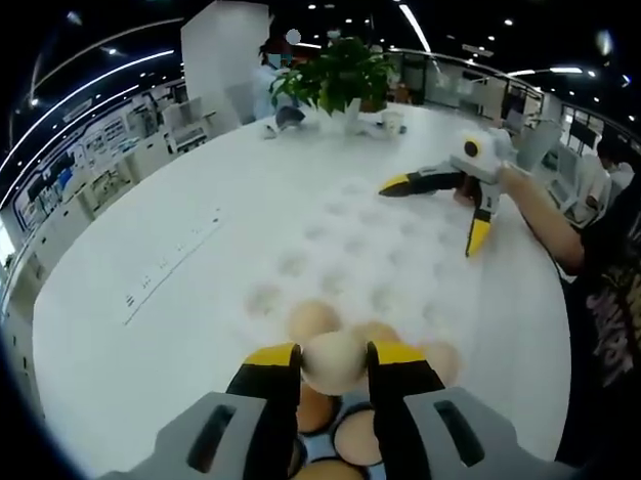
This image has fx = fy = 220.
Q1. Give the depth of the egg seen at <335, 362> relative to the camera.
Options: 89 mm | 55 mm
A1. 89 mm

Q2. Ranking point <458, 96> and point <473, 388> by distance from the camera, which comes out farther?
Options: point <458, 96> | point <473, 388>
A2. point <458, 96>

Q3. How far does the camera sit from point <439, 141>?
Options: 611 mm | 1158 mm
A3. 611 mm

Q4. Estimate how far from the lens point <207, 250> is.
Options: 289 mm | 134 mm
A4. 289 mm

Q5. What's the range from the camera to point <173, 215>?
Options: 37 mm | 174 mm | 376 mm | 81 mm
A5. 376 mm

